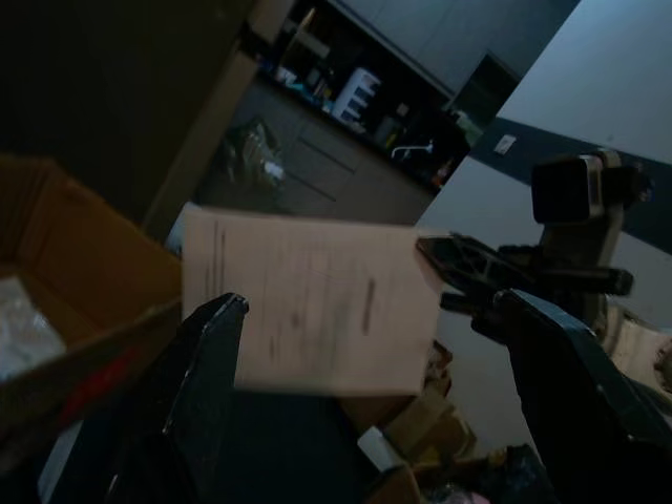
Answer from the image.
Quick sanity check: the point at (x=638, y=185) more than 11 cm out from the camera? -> yes
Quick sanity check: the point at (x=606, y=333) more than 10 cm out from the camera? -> yes
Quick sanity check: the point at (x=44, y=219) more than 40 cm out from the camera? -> yes
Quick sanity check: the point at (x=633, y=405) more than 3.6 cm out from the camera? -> yes
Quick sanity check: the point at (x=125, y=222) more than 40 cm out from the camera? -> yes
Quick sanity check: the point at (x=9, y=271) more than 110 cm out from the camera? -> no
